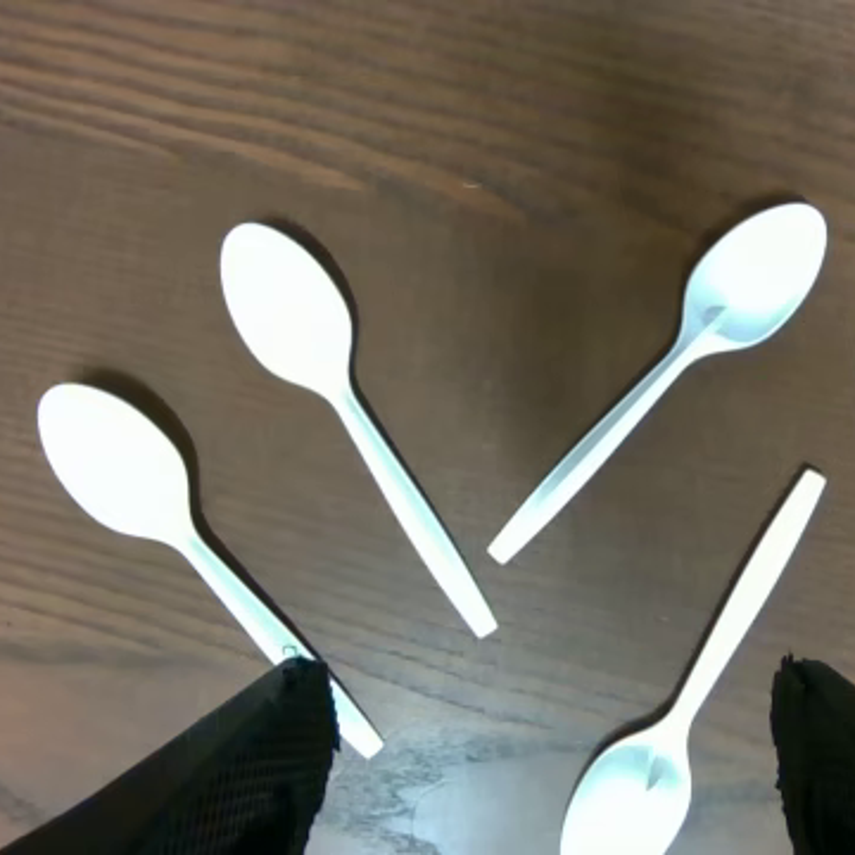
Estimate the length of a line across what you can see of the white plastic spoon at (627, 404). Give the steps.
Physical span ≈ 16.2 cm
Edge pixels: (497, 535), (818, 214)
Apparent span = √((818 - 497)² + (535 - 214)²) = 454 px
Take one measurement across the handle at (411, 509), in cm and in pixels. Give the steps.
Physical span ≈ 9.9 cm
Edge pixels: (342, 398), (488, 632)
Apparent span = √((488 - 342)² + (632 - 398)²) = 276 px
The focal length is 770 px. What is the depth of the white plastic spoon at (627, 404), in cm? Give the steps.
Distance = focal length · physical span / apparent span = 770 · 16.2 / 454 = 27.5 cm
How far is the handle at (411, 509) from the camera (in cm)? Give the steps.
Distance = focal length · physical span / apparent span = 770 · 9.9 / 276 = 27.6 cm
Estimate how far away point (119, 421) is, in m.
0.27
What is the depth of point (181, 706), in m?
0.27
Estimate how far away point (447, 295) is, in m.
0.29
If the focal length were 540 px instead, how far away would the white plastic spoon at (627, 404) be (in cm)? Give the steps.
Distance = focal length · physical span / apparent span = 540 · 16.2 / 454 = 19.3 cm
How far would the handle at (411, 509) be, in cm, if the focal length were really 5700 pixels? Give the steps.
Distance = focal length · physical span / apparent span = 5700 · 9.9 / 276 = 204.5 cm
